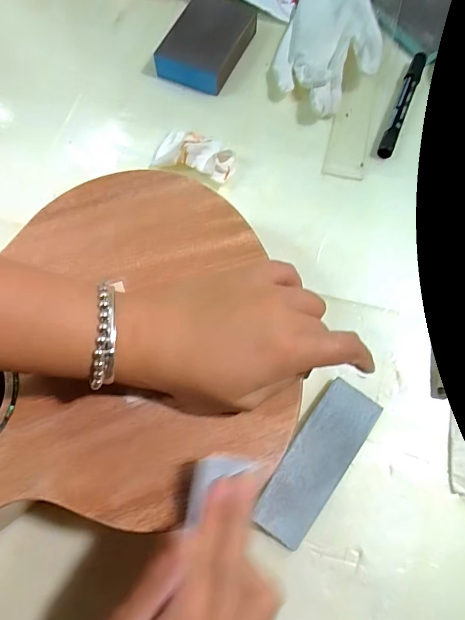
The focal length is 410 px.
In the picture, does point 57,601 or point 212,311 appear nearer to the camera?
point 212,311

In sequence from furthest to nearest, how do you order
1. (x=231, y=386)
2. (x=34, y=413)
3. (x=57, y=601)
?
(x=57, y=601), (x=34, y=413), (x=231, y=386)

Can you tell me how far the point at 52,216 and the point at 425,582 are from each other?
0.358 metres

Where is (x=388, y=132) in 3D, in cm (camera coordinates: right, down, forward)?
(14.6, -16.7, 38.3)

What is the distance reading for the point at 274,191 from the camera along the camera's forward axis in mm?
380

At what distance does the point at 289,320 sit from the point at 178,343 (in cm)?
6.1

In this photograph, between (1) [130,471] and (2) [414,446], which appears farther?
(2) [414,446]

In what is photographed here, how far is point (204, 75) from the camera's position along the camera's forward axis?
40.0cm

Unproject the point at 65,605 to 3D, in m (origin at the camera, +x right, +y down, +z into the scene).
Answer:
(-0.114, 0.202, 0.280)

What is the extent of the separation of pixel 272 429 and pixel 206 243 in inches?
4.96

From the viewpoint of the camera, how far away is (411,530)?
29.0cm

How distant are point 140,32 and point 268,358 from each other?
43.4 centimetres

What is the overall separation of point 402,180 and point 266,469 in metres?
0.290

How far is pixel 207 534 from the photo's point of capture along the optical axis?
0.691 feet

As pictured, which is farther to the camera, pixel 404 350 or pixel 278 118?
pixel 278 118

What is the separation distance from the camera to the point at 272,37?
0.439 metres

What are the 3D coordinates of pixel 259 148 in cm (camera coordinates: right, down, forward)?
(2.5, -15.5, 39.1)

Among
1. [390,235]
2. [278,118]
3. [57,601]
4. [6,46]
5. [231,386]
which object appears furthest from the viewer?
[6,46]

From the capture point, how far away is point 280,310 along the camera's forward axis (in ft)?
0.737

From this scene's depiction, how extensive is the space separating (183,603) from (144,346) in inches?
4.89

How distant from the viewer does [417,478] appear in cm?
30.1

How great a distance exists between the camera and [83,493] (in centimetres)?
23.1

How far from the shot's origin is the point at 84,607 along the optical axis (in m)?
0.278
